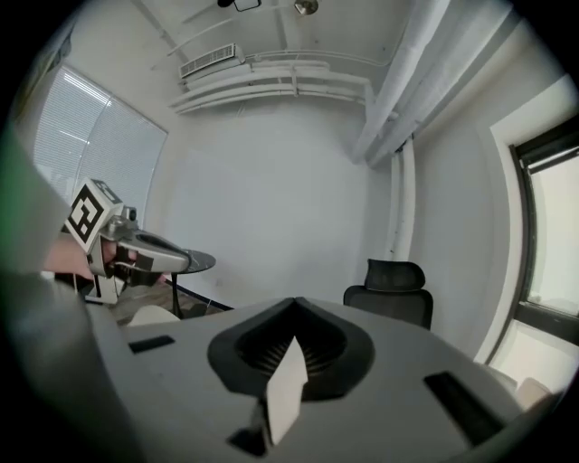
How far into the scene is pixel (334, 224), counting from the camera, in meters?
1.392 meters
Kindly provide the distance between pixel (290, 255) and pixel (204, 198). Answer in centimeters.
134.9 centimeters
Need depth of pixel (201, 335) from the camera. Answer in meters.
0.048 meters
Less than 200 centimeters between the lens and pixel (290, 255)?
Yep
